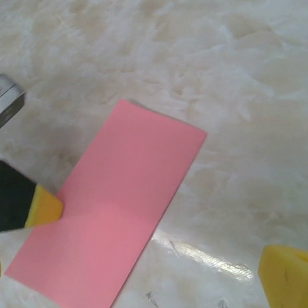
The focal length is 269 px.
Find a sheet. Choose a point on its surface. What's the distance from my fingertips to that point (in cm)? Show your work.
Where the fingertips would meet: pixel (130, 258), depth ≈ 9.3 cm
Sheet: pixel (122, 195), depth ≈ 24.5 cm
Forward = object depth - fingertip depth = 24.5 - 9.3 = 15.2 cm
Right of the fingertips ≈ -0.7 cm
Down from the fingertips ≈ 0.0 cm
Distance = sqrt(forward^2 + right^2 + down^2) = sqrt(15.2^2 + (-0.7)^2 + 0.0^2) = 15.2 cm
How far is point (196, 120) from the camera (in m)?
0.242
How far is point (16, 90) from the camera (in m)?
0.208
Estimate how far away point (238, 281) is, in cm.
18.1
